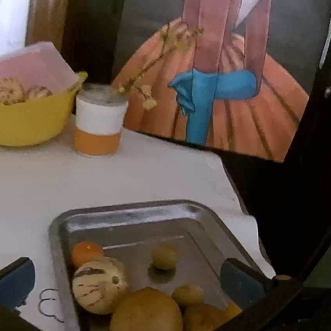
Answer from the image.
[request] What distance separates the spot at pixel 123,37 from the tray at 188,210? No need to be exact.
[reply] That's roughly 54 centimetres.
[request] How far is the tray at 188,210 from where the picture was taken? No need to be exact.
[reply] 37 centimetres or so.
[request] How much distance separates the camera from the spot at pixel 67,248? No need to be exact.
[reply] It's roughly 28 centimetres from the lens.
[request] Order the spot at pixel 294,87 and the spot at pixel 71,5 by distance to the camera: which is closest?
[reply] The spot at pixel 71,5, it seems.
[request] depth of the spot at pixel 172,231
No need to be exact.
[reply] Around 34 centimetres.
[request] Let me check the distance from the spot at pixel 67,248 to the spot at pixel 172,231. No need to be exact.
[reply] It's about 13 centimetres.
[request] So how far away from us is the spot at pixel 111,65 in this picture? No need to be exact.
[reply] 74 centimetres.
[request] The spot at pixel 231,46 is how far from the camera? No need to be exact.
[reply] 74 centimetres, roughly.
